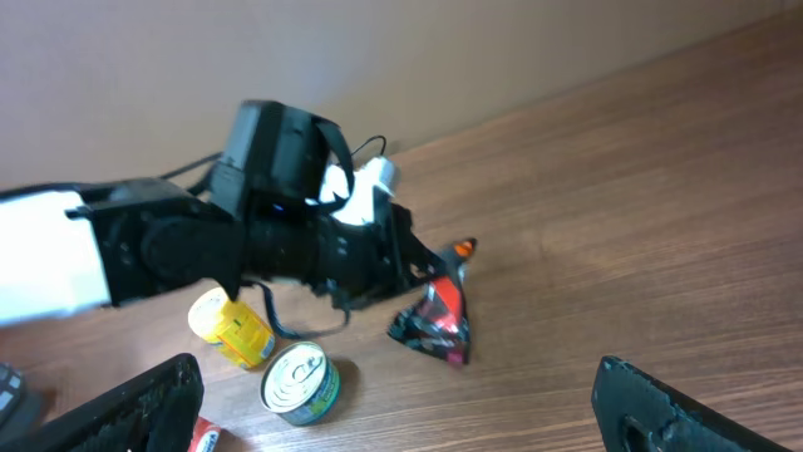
the tin can at pixel [303, 377] from gripper fingertips ... 0.34 m
